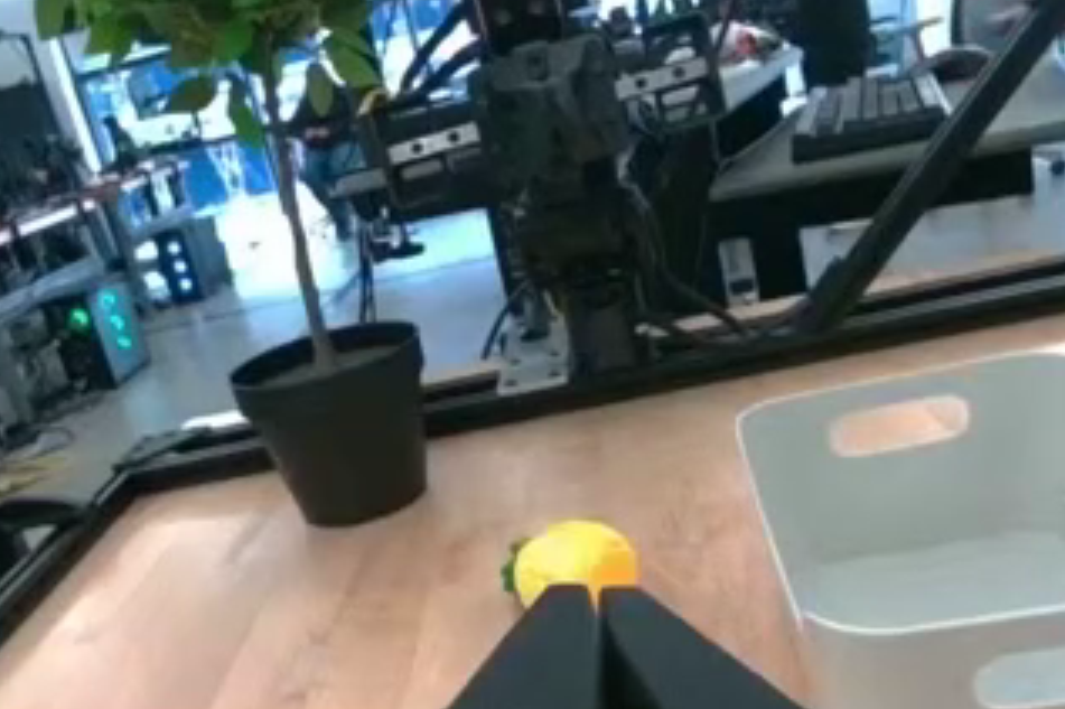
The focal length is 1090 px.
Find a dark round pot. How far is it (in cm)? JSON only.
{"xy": [341, 425], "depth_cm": 62.9}
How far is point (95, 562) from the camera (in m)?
0.699
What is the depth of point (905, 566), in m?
0.469
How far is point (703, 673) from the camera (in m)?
0.084
